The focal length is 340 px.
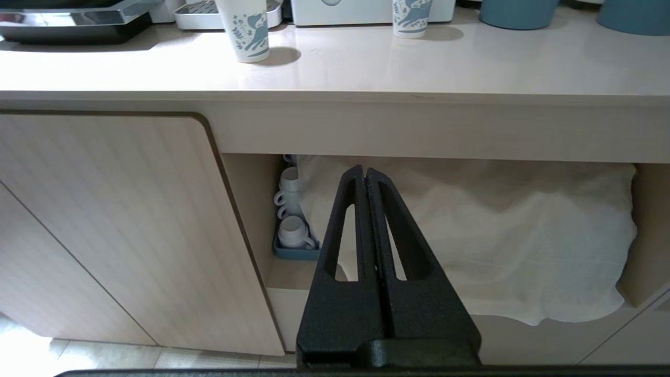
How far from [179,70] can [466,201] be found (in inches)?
22.35

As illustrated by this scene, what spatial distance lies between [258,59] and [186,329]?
2.630ft

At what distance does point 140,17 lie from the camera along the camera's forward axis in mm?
608

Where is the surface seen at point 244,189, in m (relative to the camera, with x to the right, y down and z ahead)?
(-0.171, -0.003, 0.632)

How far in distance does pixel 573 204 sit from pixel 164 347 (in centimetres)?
121.5

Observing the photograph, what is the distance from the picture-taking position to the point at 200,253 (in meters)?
0.686

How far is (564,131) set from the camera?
1.455 feet

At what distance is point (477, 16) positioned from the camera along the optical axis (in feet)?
2.063

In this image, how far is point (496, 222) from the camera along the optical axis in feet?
2.287

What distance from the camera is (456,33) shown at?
0.568 meters

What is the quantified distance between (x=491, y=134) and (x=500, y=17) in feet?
0.834

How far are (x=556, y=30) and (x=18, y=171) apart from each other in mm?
946

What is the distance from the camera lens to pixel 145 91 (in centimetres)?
45.1

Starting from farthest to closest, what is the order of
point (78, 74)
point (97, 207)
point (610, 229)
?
point (610, 229) → point (97, 207) → point (78, 74)

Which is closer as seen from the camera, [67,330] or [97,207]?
[97,207]

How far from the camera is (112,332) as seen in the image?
3.399ft

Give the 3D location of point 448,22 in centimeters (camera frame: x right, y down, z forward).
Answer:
(19.9, -30.0, 60.7)

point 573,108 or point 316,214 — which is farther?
point 316,214

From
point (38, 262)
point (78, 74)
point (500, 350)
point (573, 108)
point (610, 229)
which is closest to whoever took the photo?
point (573, 108)

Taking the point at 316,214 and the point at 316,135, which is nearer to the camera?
the point at 316,135

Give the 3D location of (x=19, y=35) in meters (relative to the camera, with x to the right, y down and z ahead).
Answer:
(-0.548, -0.267, 0.585)

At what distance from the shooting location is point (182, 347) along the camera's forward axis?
1.054 m

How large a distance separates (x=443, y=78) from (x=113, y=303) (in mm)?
969
